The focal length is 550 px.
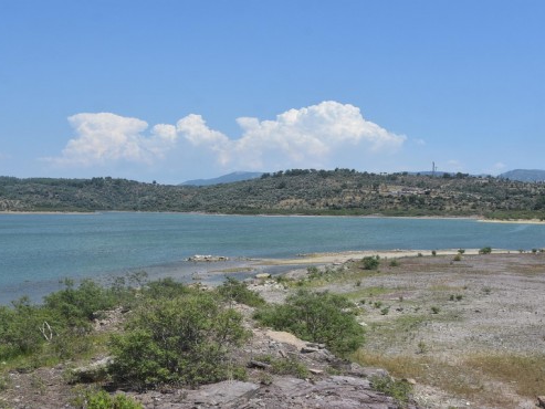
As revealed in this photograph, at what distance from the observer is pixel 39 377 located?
1309cm

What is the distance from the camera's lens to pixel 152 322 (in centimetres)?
1256

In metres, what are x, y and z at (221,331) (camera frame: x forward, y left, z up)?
(13.08, 1.19, -2.99)

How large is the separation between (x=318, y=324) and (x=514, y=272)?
3226cm

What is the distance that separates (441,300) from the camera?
30.8 metres

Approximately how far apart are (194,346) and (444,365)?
931 cm

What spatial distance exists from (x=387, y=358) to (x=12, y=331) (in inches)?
468

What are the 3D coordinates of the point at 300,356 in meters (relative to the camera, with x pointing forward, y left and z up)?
(14.50, -0.73, -4.01)

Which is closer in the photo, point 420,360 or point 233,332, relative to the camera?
point 233,332

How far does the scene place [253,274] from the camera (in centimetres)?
4986

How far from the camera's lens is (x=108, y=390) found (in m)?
11.7

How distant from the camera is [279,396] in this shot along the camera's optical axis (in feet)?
35.4

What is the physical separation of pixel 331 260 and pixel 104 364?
158 feet

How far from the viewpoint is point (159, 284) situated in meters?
28.0

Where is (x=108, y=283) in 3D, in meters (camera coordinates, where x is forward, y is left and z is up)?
(41.87, 12.22, -5.93)

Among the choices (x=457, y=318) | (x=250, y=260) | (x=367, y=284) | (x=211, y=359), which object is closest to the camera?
(x=211, y=359)

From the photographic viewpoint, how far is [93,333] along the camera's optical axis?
20250 mm

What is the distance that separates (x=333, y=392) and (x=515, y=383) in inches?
297

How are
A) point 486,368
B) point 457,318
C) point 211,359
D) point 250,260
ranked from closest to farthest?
point 211,359, point 486,368, point 457,318, point 250,260

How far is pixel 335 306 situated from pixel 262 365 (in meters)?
6.92

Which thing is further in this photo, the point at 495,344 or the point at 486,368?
the point at 495,344

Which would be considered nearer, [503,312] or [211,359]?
[211,359]

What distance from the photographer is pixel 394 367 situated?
1691cm
